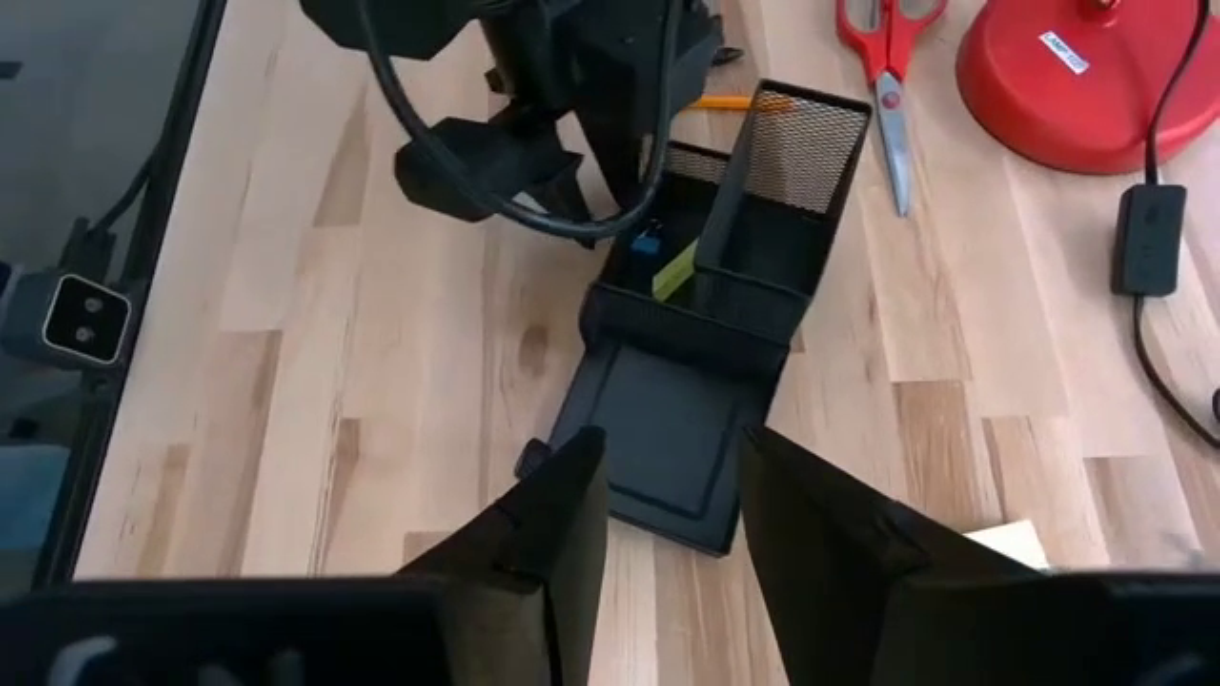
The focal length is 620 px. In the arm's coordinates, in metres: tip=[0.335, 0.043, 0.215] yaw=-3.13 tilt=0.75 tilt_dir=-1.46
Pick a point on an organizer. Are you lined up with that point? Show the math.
Organizer: pixel (679, 370)
Going straight down, the gripper lands at: (683, 545)
Gap right in the image ≈ 0.000 m
Gap up in the image ≈ 0.094 m
Image right, in the arm's axes = (cos(yaw), sin(yaw)) = (cos(-3.13), sin(-3.13)) = (-1.000, -0.012)
Image up, in the arm's axes = (-sin(yaw), cos(yaw)) = (0.012, -1.000)
Move = gap right × image right + gap up × image up = 0.000 × (-1.000, -0.012) + 0.094 × (0.012, -1.000) = (0.001, -0.094) m
Target = tip + move = (0.335, 0.043) + (0.001, -0.094) = (0.336, -0.051) m
Distance to move = √(0.001² + (-0.094)²) = 0.094 m
Lined up (within 0.02 m)? 0.094 ≥ 0.02, so no
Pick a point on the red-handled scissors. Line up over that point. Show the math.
Red-handled scissors: pixel (883, 40)
Going straight down, the gripper lands at: (683, 545)
Gap right in the image ≈ 0.141 m
Gap up in the image ≈ 0.315 m
Image right, in the arm's axes = (cos(yaw), sin(yaw)) = (cos(-3.13), sin(-3.13)) = (-1.000, -0.012)
Image up, in the arm's axes = (-sin(yaw), cos(yaw)) = (0.012, -1.000)
Move = gap right × image right + gap up × image up = 0.141 × (-1.000, -0.012) + 0.315 × (0.012, -1.000) = (-0.137, -0.317) m
Target = tip + move = (0.335, 0.043) + (-0.137, -0.317) = (0.198, -0.274) m
Distance to move = √((-0.137)² + (-0.317)²) = 0.345 m
Lined up already (within 0.02 m)? 0.345 ≥ 0.02, so no
